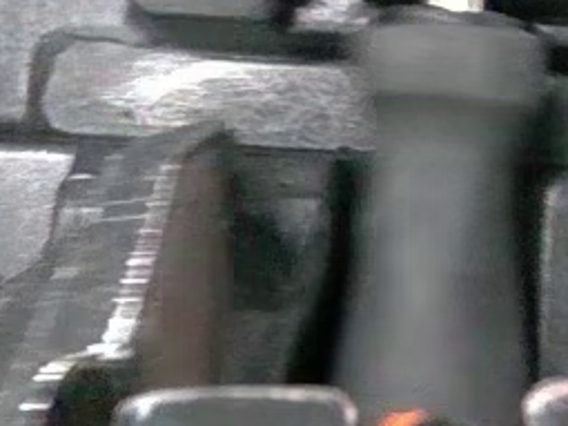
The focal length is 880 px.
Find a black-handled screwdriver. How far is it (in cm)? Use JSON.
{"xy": [433, 360], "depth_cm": 9.8}
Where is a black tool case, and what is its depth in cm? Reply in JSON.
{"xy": [16, 141], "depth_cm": 11.6}
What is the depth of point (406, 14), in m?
0.106
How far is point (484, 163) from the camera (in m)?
0.102
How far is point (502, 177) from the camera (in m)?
0.103
